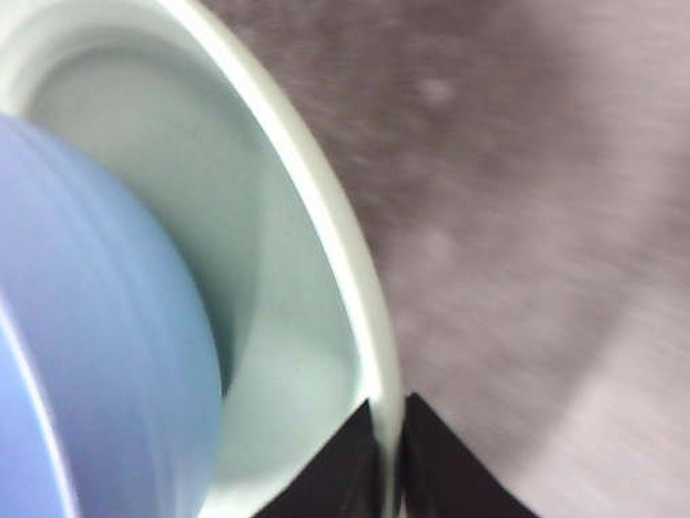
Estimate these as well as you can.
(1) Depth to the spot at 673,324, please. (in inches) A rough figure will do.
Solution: 6 inches
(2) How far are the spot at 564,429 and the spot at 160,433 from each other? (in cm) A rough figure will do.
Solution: 10 centimeters
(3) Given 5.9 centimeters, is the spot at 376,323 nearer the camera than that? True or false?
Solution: false
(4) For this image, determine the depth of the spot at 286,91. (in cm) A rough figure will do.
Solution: 19 centimeters
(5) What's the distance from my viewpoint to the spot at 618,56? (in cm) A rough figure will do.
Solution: 14 centimeters
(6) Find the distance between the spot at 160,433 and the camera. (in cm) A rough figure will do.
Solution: 11 centimeters
